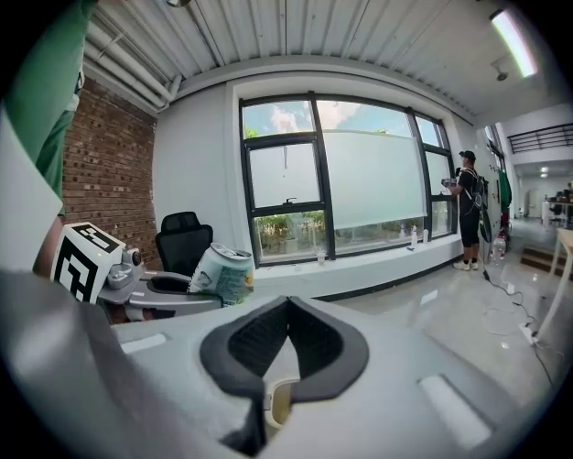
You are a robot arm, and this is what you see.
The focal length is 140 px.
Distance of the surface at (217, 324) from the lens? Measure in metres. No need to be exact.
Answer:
about 0.06 metres
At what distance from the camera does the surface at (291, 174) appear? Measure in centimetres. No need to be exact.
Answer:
about 151 centimetres
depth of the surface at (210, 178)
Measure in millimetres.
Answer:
about 1239 millimetres
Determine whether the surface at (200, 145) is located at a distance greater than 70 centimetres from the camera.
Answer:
yes
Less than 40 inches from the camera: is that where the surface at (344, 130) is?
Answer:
no
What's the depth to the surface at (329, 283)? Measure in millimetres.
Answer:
about 1349 millimetres
